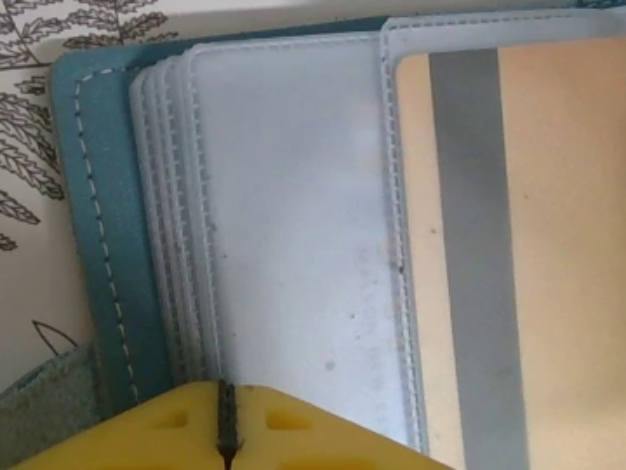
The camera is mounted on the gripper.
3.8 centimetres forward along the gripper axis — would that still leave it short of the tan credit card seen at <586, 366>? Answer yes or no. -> no
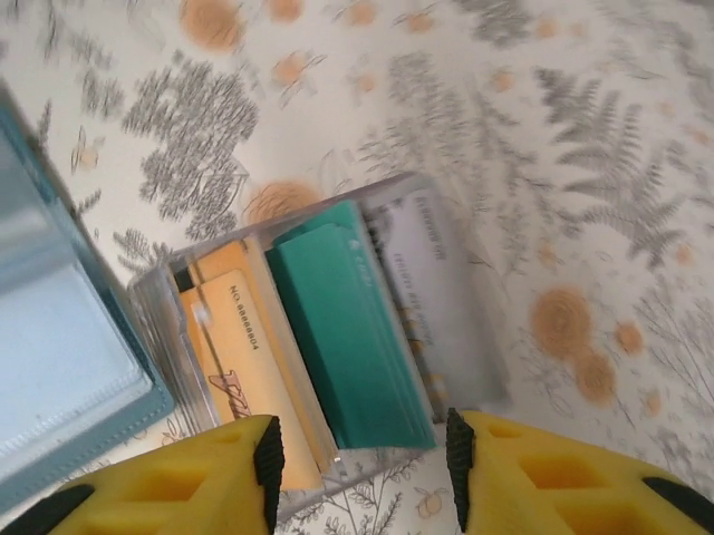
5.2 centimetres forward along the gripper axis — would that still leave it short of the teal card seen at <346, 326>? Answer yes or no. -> yes
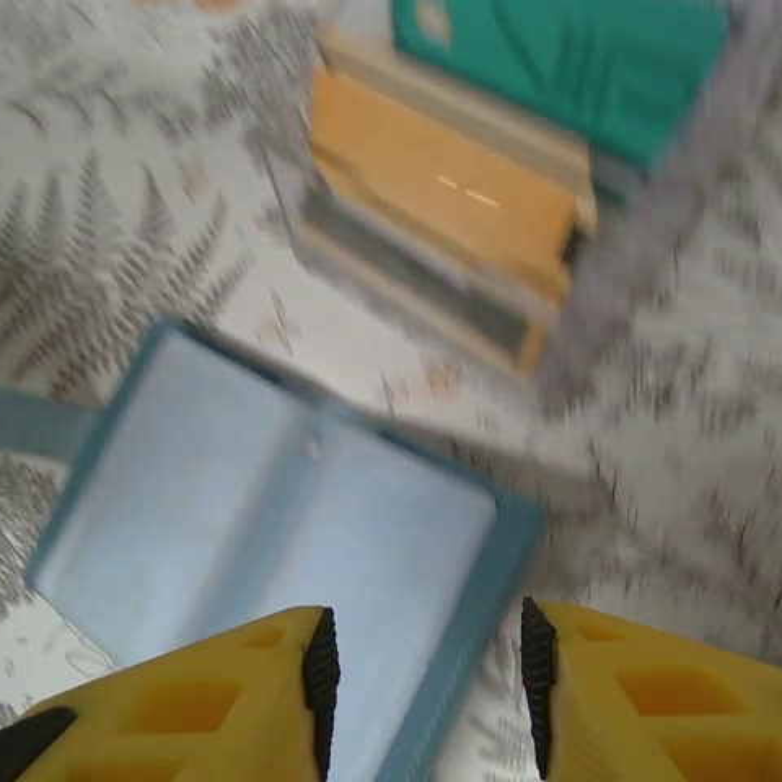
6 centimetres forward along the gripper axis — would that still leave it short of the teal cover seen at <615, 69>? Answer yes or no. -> yes
